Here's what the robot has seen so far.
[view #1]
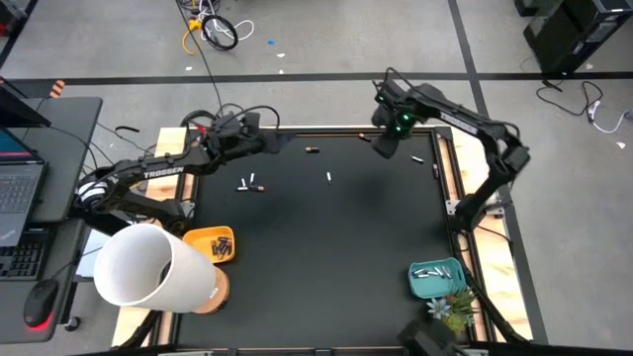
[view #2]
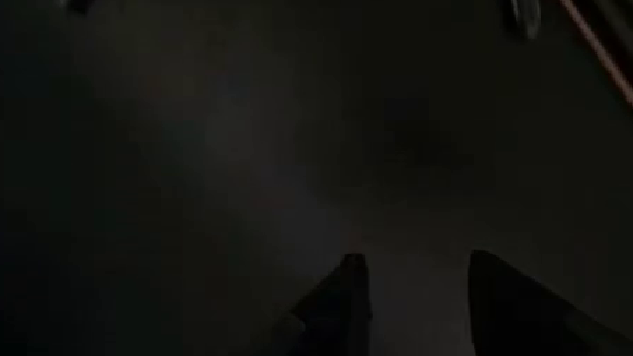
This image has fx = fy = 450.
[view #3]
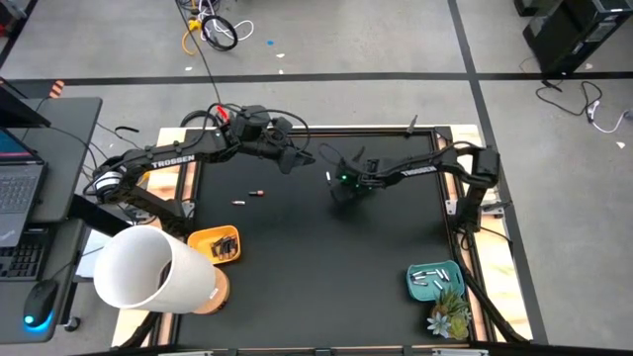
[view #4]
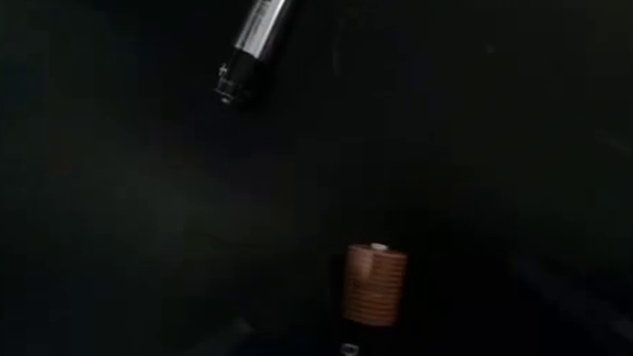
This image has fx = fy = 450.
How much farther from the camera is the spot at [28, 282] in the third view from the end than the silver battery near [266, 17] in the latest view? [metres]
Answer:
0.169 m.
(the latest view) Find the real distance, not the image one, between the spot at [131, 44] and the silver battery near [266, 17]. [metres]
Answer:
0.035 m.
